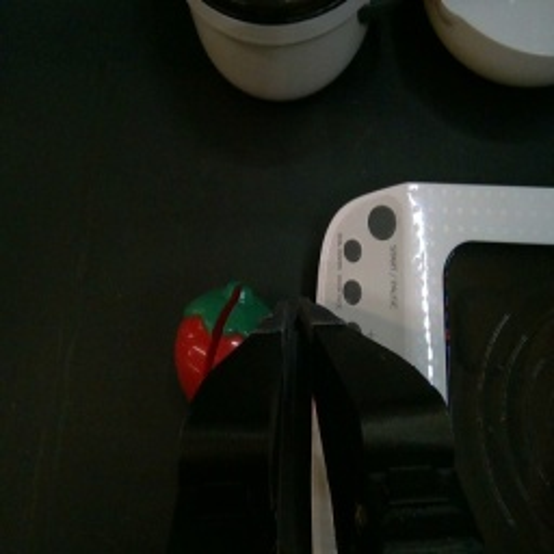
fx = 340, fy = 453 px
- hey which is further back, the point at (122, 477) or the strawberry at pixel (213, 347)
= point at (122, 477)
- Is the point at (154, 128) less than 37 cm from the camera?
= yes
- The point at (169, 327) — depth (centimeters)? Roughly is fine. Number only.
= 18
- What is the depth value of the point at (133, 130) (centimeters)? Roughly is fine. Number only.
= 21
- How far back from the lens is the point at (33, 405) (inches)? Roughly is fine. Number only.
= 7
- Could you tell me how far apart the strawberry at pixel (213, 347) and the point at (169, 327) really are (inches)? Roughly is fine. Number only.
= 2
